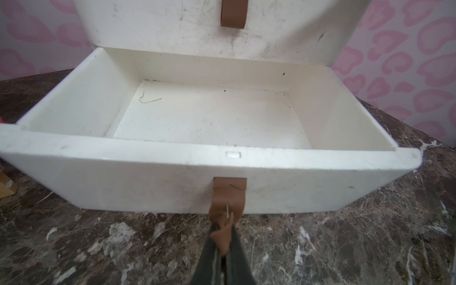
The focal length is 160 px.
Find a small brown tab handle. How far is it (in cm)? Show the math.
Position in the image: (233, 19)
Opposite edges: (221, 12), (246, 14)
Apparent span = √((246 - 221)² + (14 - 12)²) = 25 px
Physical span ≈ 2.0 cm
Depth = focal length × physical span / apparent span = 160 × 2.0 / 25 = 12.8 cm
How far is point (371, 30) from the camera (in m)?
0.464
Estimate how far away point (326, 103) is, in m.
0.173
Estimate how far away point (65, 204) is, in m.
0.200
